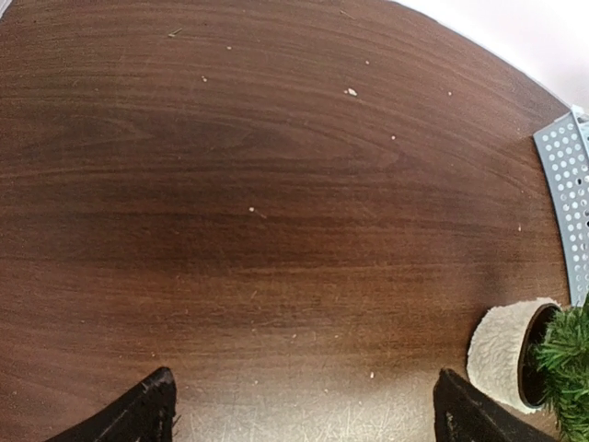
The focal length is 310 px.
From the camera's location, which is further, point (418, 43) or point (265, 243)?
point (418, 43)

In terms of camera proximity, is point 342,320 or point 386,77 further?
point 386,77

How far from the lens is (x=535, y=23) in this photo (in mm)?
322

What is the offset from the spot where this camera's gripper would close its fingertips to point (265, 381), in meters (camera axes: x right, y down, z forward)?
(-0.026, 0.048, 0.098)

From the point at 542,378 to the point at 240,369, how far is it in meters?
0.245

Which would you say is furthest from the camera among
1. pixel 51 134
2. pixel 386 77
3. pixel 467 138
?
pixel 467 138

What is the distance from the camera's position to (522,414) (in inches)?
10.66

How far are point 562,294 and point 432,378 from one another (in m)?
0.282

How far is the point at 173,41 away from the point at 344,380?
0.300m

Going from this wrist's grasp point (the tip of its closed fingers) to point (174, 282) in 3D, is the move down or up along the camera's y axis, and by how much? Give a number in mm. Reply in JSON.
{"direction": "up", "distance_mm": 20}

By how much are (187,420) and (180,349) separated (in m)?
0.050

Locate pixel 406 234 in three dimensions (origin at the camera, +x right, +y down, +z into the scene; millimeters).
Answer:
(86, 3, 248)

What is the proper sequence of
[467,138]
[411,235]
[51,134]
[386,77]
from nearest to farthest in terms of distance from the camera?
[51,134], [411,235], [386,77], [467,138]

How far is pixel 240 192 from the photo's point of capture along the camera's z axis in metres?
0.208

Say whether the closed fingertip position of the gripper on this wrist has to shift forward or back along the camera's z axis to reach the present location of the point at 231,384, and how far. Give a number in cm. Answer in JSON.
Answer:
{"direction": "forward", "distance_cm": 9.0}

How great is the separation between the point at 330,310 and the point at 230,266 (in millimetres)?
77

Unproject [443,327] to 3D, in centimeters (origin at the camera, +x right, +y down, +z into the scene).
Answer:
(12.4, 8.5, 24.6)

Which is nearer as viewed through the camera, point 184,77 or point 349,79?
point 184,77

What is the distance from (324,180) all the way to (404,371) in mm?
166

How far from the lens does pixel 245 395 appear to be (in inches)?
7.27

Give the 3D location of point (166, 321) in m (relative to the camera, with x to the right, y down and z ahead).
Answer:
(-0.086, 0.058, 0.177)

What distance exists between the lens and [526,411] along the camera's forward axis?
188 mm

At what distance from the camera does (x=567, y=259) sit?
34.3 centimetres

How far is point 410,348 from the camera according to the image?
0.231 meters

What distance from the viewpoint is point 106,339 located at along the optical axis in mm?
162

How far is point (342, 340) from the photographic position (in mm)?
213

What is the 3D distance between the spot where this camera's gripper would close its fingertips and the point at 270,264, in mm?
119
